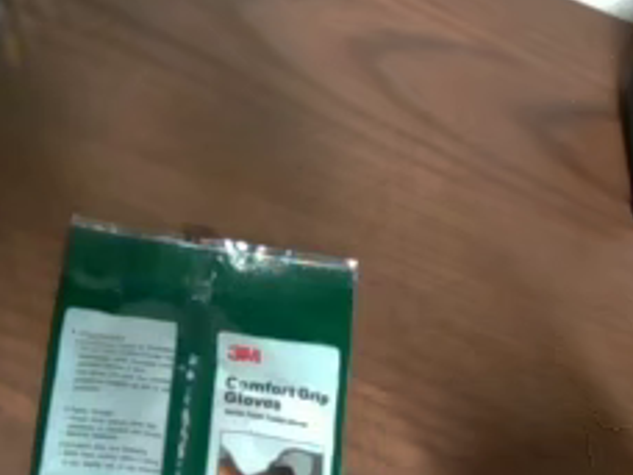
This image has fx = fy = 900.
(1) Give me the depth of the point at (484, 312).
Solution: 48.0 centimetres.
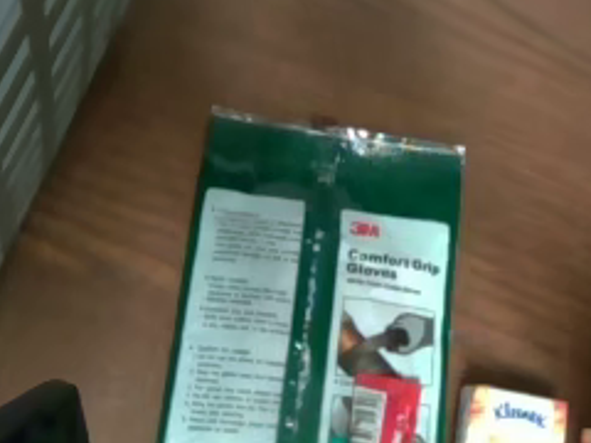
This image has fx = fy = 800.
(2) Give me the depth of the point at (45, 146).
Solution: 35.2 centimetres.
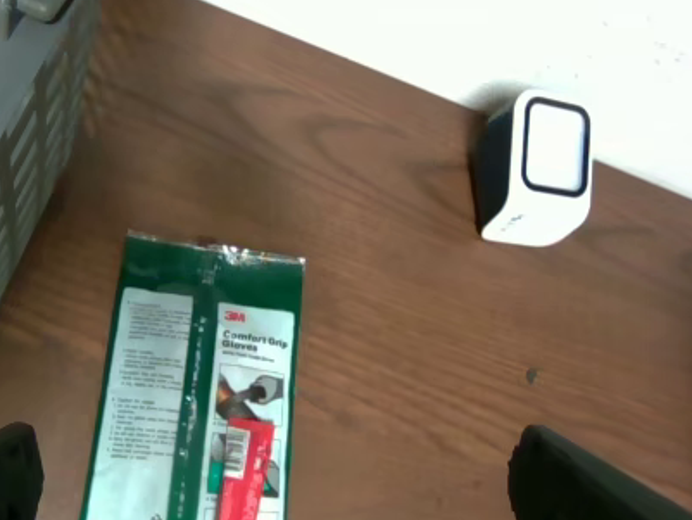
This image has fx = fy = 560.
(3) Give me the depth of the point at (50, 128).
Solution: 28.6 centimetres.
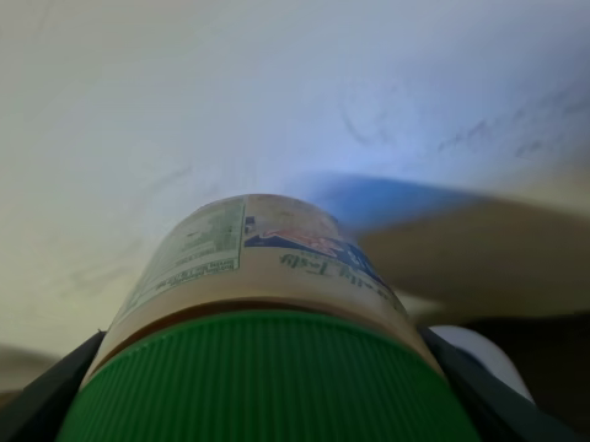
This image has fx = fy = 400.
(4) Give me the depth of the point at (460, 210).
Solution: 15.5 centimetres.
